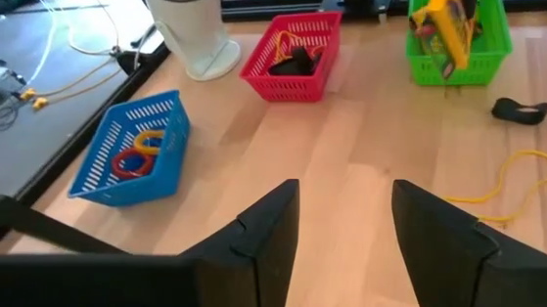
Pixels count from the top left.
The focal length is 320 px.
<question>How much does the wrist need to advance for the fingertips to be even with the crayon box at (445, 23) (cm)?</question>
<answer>17.3 centimeters</answer>
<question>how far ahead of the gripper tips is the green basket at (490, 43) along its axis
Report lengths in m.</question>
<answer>0.334 meters</answer>
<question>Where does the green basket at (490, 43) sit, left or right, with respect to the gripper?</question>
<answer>right</answer>
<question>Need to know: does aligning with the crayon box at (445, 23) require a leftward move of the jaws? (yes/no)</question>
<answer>no</answer>
